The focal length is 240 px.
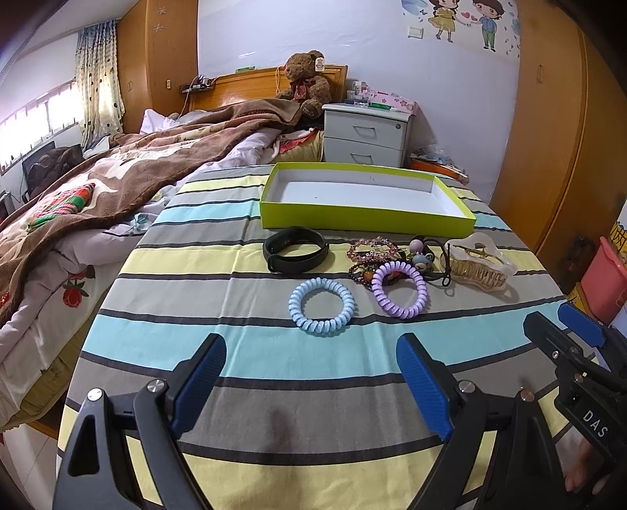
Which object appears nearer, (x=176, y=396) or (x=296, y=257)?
(x=176, y=396)

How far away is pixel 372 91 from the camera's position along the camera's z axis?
3.433 feet

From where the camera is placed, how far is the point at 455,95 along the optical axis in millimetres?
933

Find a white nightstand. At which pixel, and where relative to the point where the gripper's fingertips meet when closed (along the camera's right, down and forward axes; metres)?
(366, 132), offset (0.256, -0.653, 0.805)

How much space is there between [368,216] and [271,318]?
0.509ft

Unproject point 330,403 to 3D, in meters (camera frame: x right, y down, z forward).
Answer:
(0.013, 0.084, 0.136)

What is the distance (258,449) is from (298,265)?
15.3 cm

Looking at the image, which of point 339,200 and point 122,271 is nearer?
point 122,271

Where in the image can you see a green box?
(368, 226)

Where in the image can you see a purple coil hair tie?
[400,289]

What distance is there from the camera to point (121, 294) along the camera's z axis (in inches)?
7.62

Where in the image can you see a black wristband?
(296, 254)

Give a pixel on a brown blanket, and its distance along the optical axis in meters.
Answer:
[118,177], 0.627 meters

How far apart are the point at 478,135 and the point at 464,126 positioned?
101 mm

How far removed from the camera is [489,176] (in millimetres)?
1111

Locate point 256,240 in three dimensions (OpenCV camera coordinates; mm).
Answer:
(-58, -32, 256)

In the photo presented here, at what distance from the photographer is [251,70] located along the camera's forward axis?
1283 mm

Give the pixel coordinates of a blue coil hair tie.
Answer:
[322,305]

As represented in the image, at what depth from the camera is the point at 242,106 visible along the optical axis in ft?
3.367

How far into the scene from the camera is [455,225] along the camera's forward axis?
0.262 meters

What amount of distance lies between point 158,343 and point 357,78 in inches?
63.70

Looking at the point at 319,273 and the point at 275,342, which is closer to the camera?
the point at 275,342

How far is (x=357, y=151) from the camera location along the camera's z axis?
3.342 feet
